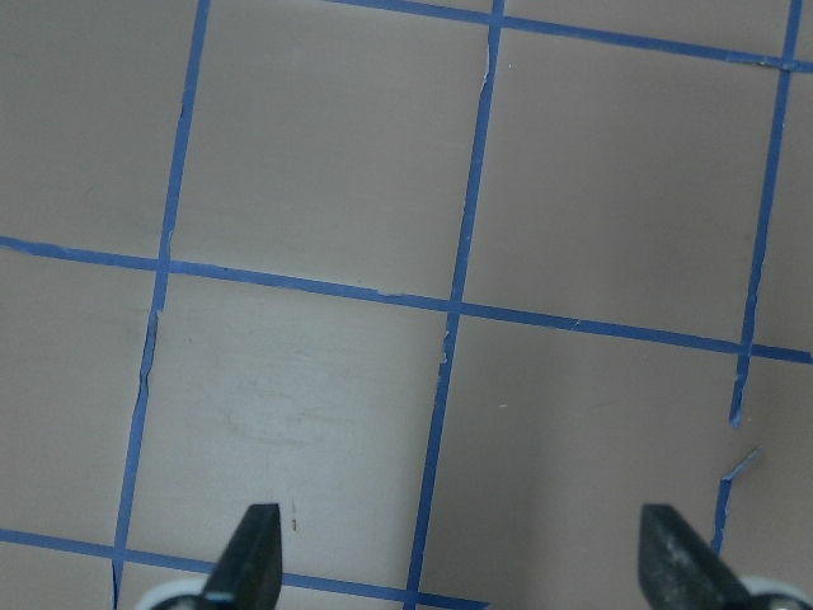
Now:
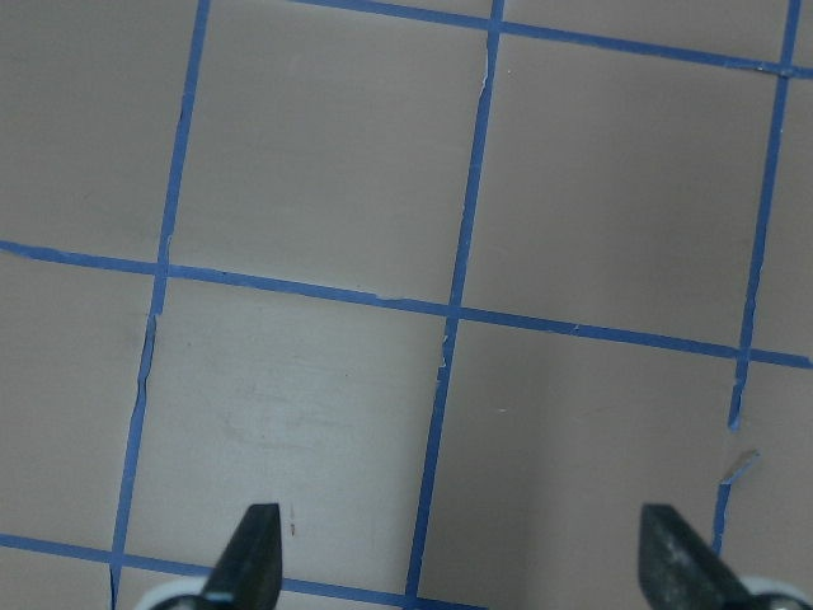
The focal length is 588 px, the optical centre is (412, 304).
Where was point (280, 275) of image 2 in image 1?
[281, 270]
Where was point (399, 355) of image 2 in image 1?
[400, 350]
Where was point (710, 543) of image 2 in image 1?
[711, 541]
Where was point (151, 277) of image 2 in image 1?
[153, 273]
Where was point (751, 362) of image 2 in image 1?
[752, 357]
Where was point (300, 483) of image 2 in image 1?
[301, 479]
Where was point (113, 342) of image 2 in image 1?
[115, 338]
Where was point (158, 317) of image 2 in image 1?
[159, 313]
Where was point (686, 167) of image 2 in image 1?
[688, 162]
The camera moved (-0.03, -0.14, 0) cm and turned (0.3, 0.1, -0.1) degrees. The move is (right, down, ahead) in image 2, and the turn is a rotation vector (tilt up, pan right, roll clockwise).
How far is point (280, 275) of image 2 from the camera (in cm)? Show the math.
In image 1: (281, 270)
Lens distortion: small
With the camera's turn undone = (281, 270) rotated by (-0.3, -0.1, 0.1) degrees = (280, 273)
Shift in y = 273 - 275 = -2 px, too small to triangulate
Depth by eye ≈ 48.2 cm
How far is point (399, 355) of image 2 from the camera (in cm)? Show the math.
In image 1: (400, 350)
Lens distortion: small
With the camera's turn undone = (400, 350) rotated by (-0.3, -0.1, 0.1) degrees = (399, 353)
Shift in y = 353 - 355 = -2 px, too small to triangulate
Depth by eye ≈ 48.2 cm
